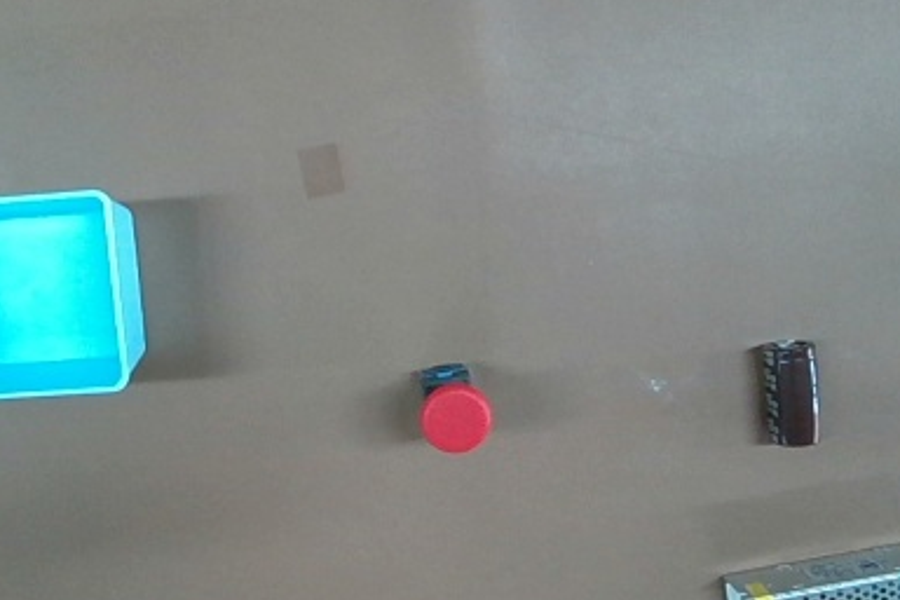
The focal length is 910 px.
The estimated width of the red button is 37 millimetres.
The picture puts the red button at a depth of 492 millimetres.
